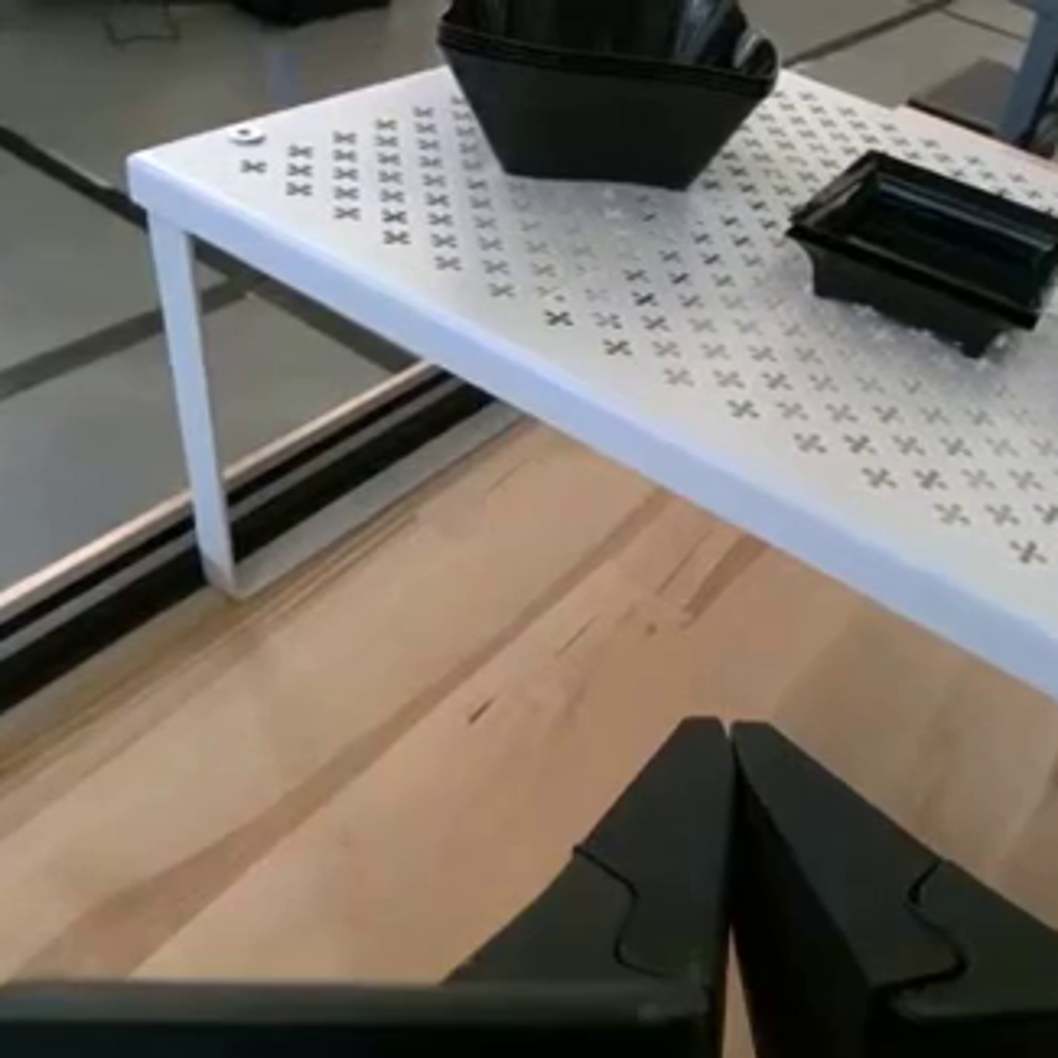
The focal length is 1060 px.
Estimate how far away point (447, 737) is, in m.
0.334
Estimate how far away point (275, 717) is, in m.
0.328
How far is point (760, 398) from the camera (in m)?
0.222
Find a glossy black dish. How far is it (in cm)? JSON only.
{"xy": [932, 249], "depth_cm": 26.3}
